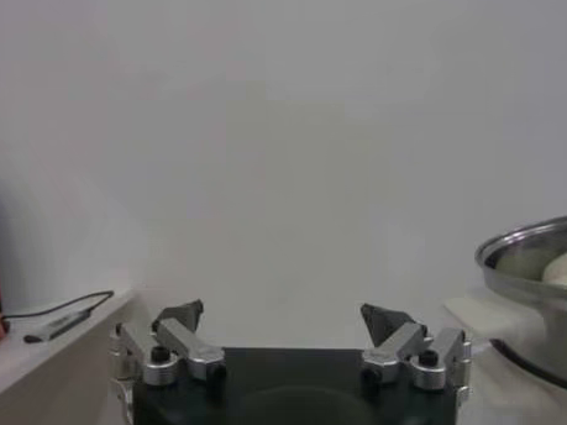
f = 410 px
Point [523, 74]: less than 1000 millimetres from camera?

Yep

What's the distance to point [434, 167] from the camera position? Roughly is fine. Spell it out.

Six hundred forty-four millimetres

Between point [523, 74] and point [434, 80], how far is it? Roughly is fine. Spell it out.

One hundred thirty-one millimetres

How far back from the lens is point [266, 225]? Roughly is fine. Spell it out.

Six hundred sixty-nine millimetres

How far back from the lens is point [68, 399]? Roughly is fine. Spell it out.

Seven hundred twenty-seven millimetres

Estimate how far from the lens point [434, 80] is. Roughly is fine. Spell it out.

Six hundred thirty-three millimetres

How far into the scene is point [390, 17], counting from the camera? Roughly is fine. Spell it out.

Six hundred thirty millimetres

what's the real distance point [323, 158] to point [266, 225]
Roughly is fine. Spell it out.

One hundred forty-two millimetres

